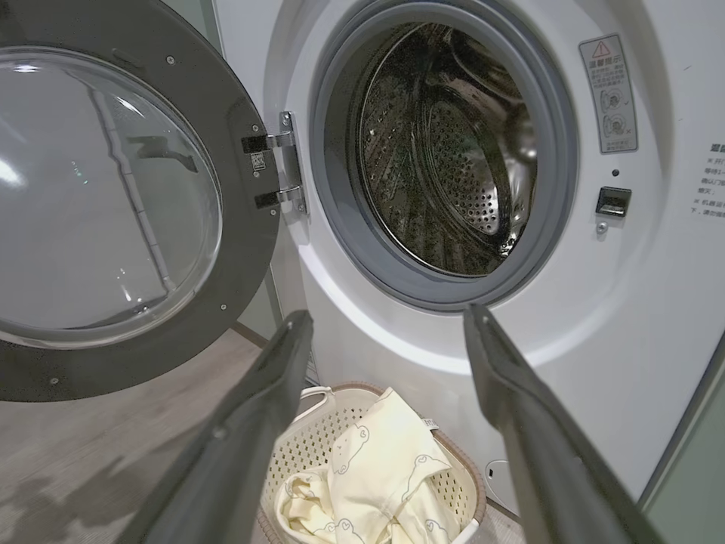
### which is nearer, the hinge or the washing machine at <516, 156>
The hinge

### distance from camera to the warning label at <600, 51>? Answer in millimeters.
Approximately 256 mm

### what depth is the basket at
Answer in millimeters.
Approximately 561 mm

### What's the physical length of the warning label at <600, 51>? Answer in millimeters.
Approximately 82 mm

